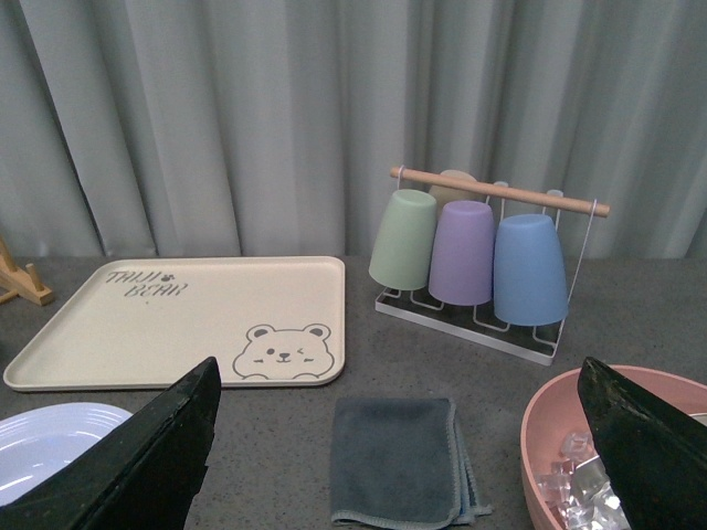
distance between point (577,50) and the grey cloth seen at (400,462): 56.9 cm
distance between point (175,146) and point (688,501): 66.7 cm
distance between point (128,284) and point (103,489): 67.7 cm
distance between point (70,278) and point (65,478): 73.5 cm
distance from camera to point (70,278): 68.0 cm
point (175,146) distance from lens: 62.2 cm
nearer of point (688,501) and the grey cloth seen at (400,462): point (688,501)
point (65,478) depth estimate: 6.3 cm
